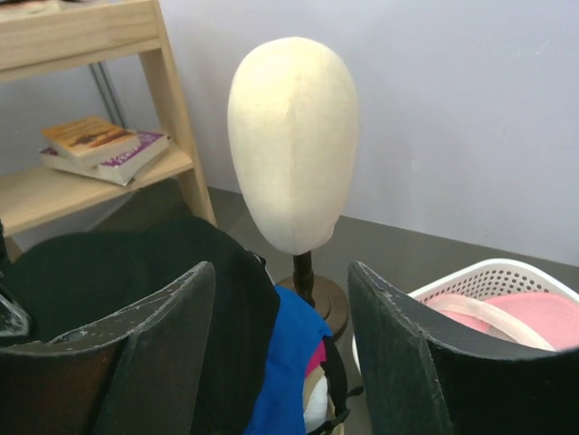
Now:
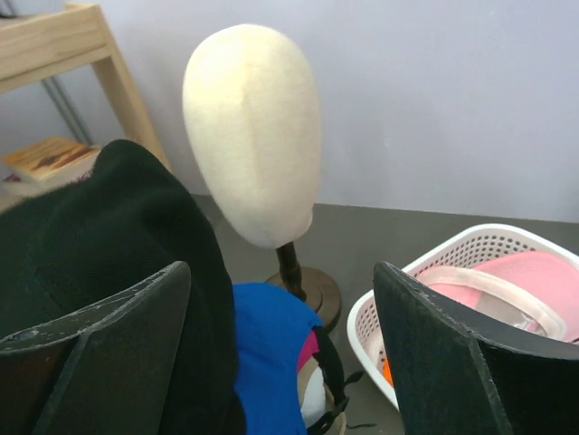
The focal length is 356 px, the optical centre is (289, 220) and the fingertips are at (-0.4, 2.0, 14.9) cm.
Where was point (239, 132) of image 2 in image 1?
[280, 140]
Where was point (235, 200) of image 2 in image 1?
[266, 204]
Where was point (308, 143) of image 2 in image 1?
[343, 158]
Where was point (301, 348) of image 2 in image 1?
[310, 355]
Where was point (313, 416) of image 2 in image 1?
[314, 422]
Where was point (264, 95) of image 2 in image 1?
[309, 108]
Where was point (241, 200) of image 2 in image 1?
[271, 205]
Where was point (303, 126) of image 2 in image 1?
[341, 141]
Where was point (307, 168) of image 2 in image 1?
[339, 182]
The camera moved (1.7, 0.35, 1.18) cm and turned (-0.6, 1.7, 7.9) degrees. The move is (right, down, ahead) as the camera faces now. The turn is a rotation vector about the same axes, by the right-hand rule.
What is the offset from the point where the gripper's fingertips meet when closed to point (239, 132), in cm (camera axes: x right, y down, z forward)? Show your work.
Match in image 1: (280, 140)
Lens distortion: small
Corrected for the turn = (280, 140) rotated by (0.6, -1.7, -7.9) degrees = (258, 139)
Parallax in x = 258 − 239 = 19 px
Pixels from centre = 258 − 289 = -31 px
Depth = (focal length × move right − pixels from centre × move ahead) ÷ parallax = (356 × 1.7 − (-31) × 1.18) ÷ 19 = (605.2 − (-36.58)) ÷ 19 = 641.78 ÷ 19 = 33.8 cm
Right of the camera = (x − centre x) × depth ÷ focal length = (239 − 289) × 33.8 ÷ 356 = -4.7 cm
Down from the camera = (y − centre y) × depth ÷ focal length = (132 − 220) × 33.8 ÷ 356 = -8.4 cm
From the fingertips = (right, down, depth) − fingertips = (-4.7, -8.4, 33.8) − (-0.4, 2.0, 14.9) = (-4.3, -10.4, 18.9) cm
Is that point where the fingertips would close? no
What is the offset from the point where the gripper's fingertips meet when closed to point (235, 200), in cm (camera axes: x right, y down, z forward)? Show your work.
Match in image 1: (266, 204)
Lens distortion: small
Corrected for the turn = (266, 204) rotated by (0.6, -1.7, -7.9) degrees = (253, 204)
Parallax in x = 253 − 235 = 18 px
Pixels from centre = 253 − 289 = -36 px
Depth = (focal length × move right − pixels from centre × move ahead) ÷ parallax = (356 × 1.7 − (-36) × 1.18) ÷ 18 = (605.2 − (-42.48)) ÷ 18 = 647.68 ÷ 18 = 36.0 cm
Right of the camera = (x − centre x) × depth ÷ focal length = (235 − 289) × 36.0 ÷ 356 = -5.5 cm
Down from the camera = (y − centre y) × depth ÷ focal length = (200 − 220) × 36.0 ÷ 356 = -2.0 cm
From the fingertips = (right, down, depth) − fingertips = (-5.5, -2.0, 36.0) − (-0.4, 2.0, 14.9) = (-5.1, -4.0, 21.1) cm
Is that point where the fingertips would close? no
